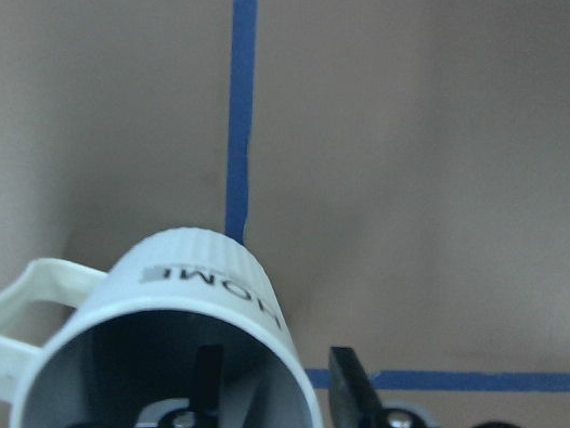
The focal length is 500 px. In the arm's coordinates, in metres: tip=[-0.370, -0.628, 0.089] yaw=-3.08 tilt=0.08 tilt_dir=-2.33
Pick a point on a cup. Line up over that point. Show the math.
Cup: at (188, 290)
Where the gripper would land: (252, 303)
Error right in the picture: about -0.026 m
Error up in the picture: about 0.029 m
Picture right, in the arm's axes = (cos(yaw), sin(yaw)) = (cos(-3.08), sin(-3.08)) = (-0.998, -0.062)
Picture up, in the arm's axes = (-sin(yaw), cos(yaw)) = (0.062, -0.998)
Move = error right * picture right + error up * picture up = -0.026 * (-0.998, -0.062) + 0.029 * (0.062, -0.998) = (0.028, -0.027) m
Target = tip + move = (-0.370, -0.628) + (0.028, -0.027) = (-0.342, -0.655) m
Length of the move = sqrt(0.028^2 + (-0.027)^2) = 0.039 m
Lined up before moving (within 0.02 m)? 0.039 >= 0.02, so no
